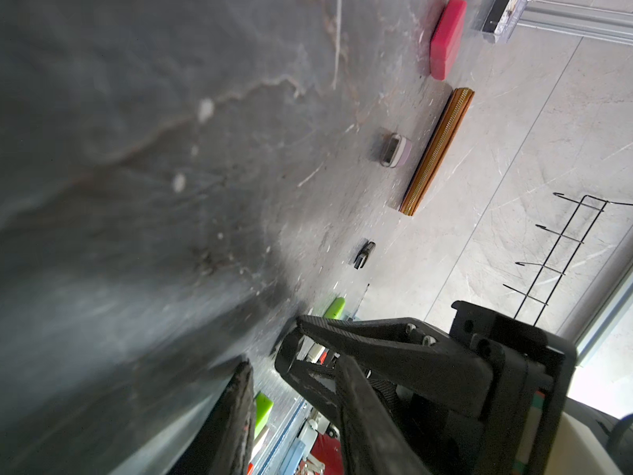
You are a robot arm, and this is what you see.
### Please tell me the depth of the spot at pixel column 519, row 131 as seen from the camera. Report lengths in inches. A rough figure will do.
Approximately 27 inches.

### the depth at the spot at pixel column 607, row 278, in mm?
Approximately 652 millimeters.

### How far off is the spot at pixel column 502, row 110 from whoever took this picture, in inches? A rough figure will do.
Approximately 27 inches.

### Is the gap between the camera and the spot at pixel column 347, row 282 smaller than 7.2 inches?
No.

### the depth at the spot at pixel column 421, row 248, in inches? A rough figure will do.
Approximately 31 inches.

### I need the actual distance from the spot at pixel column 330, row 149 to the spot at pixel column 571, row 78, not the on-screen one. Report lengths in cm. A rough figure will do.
Approximately 86 centimeters.

